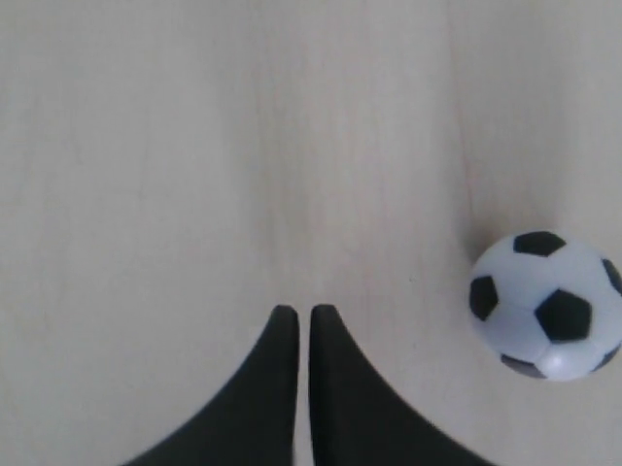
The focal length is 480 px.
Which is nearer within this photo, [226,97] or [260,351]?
[260,351]

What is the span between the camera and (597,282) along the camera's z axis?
0.103m

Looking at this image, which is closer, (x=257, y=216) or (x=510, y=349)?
(x=510, y=349)

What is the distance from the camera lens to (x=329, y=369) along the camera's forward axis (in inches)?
3.41

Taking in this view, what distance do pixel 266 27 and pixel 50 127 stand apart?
62mm

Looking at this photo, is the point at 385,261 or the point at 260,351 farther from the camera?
the point at 385,261

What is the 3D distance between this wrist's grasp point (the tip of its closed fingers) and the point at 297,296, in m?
0.018

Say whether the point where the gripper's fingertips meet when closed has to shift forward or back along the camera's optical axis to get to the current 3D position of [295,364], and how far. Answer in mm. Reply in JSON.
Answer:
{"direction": "back", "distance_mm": 30}

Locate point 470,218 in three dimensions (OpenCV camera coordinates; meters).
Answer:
(0.045, 0.001, 0.134)

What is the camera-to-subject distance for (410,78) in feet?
0.416

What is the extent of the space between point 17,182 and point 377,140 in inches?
3.80

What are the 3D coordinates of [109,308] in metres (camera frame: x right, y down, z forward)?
(-0.056, 0.026, 0.135)

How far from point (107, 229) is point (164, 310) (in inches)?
1.08

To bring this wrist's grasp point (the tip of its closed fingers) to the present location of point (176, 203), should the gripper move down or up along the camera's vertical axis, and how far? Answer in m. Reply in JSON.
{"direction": "up", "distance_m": 0.035}

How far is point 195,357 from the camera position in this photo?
0.138 meters

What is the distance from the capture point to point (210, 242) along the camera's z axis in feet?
0.435

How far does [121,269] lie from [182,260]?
0.017m

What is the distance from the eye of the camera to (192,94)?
126 mm

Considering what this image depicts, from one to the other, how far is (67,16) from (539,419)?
173 millimetres

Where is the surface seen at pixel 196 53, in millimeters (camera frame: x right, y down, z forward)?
(-29, -41, 124)

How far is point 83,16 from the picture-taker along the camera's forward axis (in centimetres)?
12.2

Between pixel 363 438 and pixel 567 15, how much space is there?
11.8cm

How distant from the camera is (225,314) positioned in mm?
136

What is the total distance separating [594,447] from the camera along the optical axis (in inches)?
5.79

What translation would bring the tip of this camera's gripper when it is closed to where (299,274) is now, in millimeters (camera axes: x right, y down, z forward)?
(-2, -15, 15)
